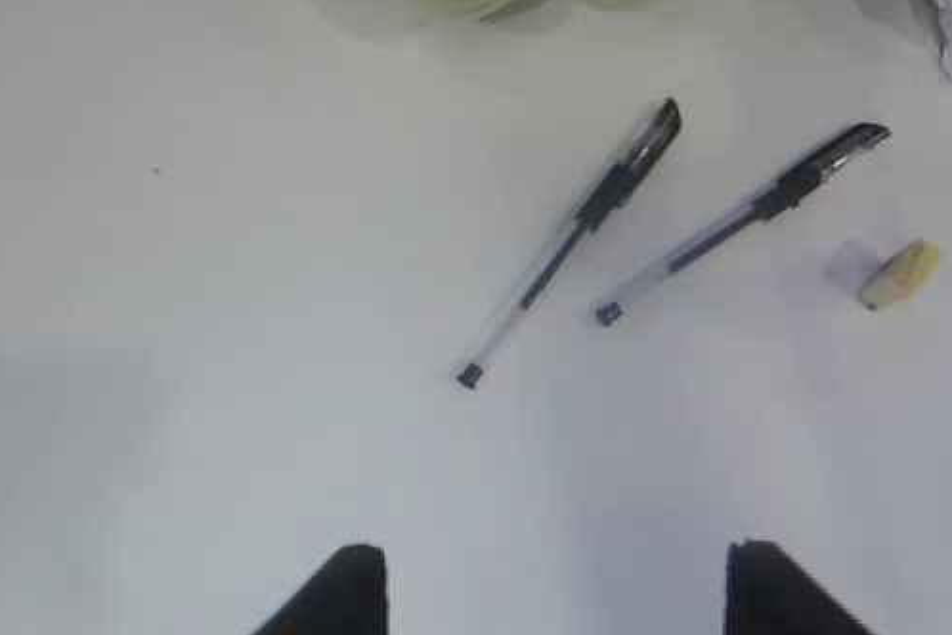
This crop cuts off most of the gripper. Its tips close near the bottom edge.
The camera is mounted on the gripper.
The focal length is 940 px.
[request] gripper pushed 59 cm where it points... still short of the pens located at x=568, y=240?
1: No 2: Yes
[reply] 1: No
[request] Is the eraser located at x=901, y=272 positioned to the left or right of the gripper in this frame?
1: right 2: left
[reply] 1: right
[request] If I'm looking through this camera, how far away is the eraser located at x=901, y=272?
1: 17.6 cm 2: 25.5 cm 3: 37.0 cm 4: 53.8 cm
[reply] 3: 37.0 cm
